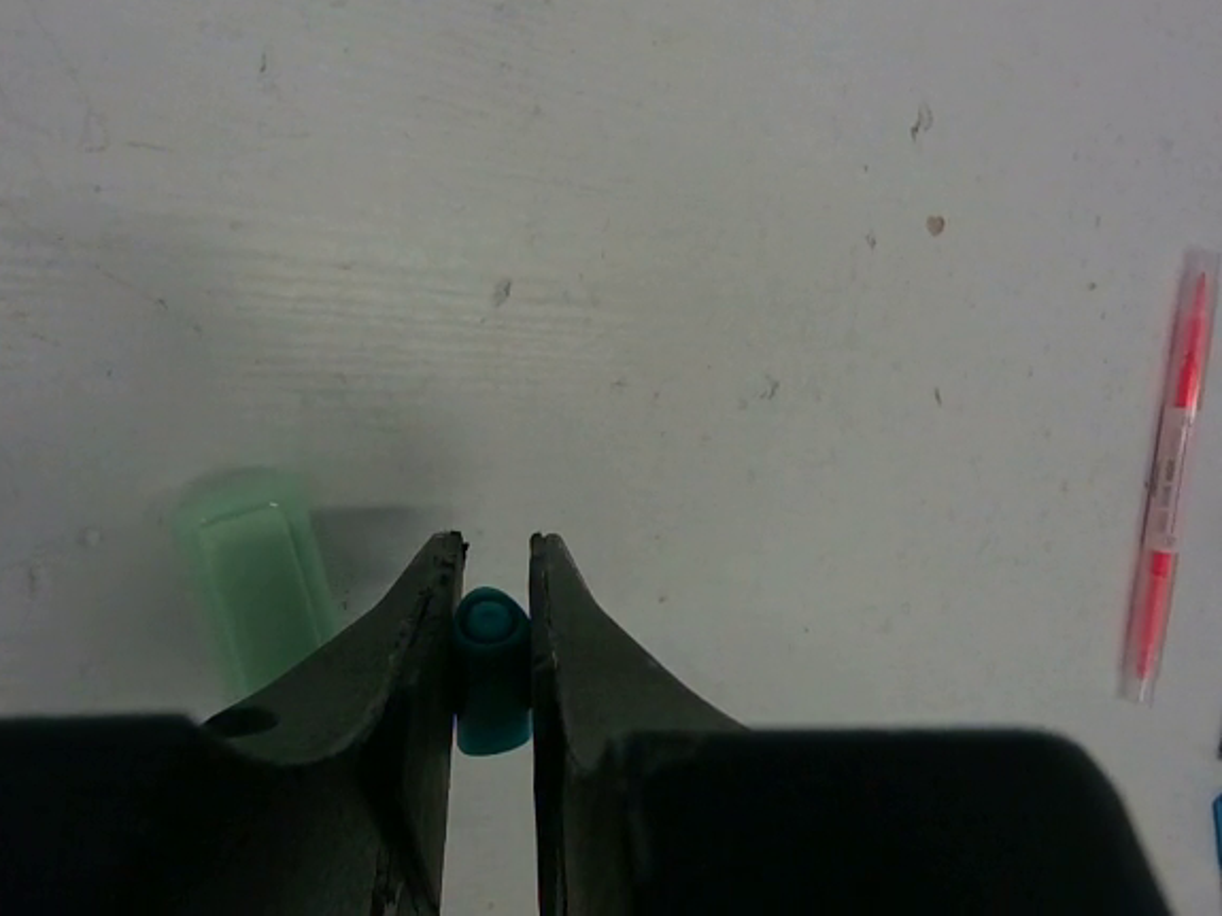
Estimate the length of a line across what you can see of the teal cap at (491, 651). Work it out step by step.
True size ≈ 2.7 cm
Edges: (490, 587), (494, 755)
Size in the image = √((494 - 490)² + (755 - 587)²) = 168 px
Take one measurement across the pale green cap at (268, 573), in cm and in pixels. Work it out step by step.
True size ≈ 2.3 cm
Edges: (198, 598), (320, 556)
Size in the image = √((320 - 198)² + (598 - 556)²) = 129 px
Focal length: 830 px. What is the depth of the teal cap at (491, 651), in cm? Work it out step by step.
Distance = focal length × true size / size in the image = 830 × 2.7 / 168 = 13.3 cm
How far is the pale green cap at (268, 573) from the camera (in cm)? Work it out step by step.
Distance = focal length × true size / size in the image = 830 × 2.3 / 129 = 14.8 cm
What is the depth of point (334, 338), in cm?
16.1
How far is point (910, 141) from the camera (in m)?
0.218
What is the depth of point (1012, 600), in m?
0.253
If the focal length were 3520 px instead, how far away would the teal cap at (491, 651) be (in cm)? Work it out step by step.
Distance = focal length × true size / size in the image = 3520 × 2.7 / 168 = 56.6 cm
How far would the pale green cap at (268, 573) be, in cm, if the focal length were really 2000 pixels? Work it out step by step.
Distance = focal length × true size / size in the image = 2000 × 2.3 / 129 = 35.7 cm
